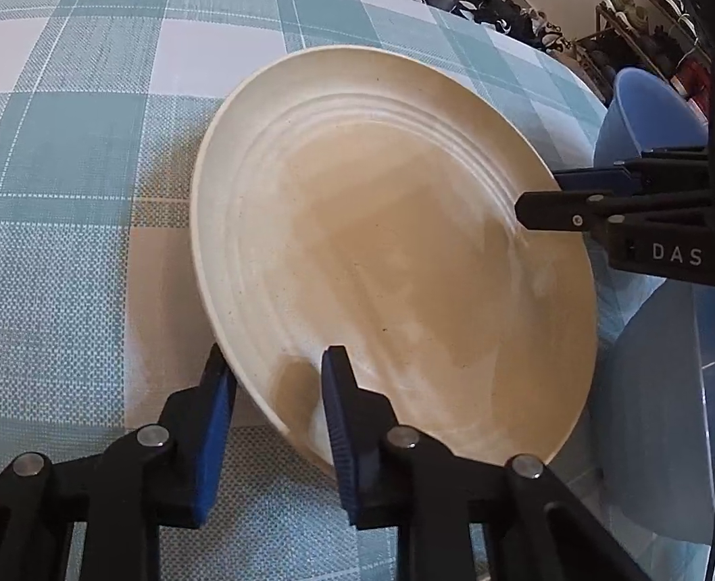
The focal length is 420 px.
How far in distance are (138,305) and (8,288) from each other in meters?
0.062

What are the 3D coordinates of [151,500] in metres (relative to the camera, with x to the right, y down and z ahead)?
(-0.035, 0.040, 0.063)

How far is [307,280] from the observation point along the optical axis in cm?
18.1

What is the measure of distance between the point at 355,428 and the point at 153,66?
239mm

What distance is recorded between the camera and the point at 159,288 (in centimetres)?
16.4

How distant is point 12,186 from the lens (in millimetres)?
145

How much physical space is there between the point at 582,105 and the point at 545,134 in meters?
0.175

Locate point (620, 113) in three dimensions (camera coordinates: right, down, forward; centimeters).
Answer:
(24.5, -14.5, 29.3)

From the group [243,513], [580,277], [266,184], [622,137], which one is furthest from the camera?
[622,137]

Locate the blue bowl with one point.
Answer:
(647,123)

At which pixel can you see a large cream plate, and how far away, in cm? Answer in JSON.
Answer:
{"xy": [397, 259], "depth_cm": 20.7}

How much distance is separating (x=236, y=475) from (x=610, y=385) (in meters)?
0.221

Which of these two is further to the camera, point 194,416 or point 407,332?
point 407,332

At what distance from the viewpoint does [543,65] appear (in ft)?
1.501

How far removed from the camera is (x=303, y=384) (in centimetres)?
15.3

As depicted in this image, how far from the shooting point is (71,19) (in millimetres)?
193

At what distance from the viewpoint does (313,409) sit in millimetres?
145

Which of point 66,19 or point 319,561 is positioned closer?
point 319,561

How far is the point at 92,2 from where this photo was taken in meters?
0.206
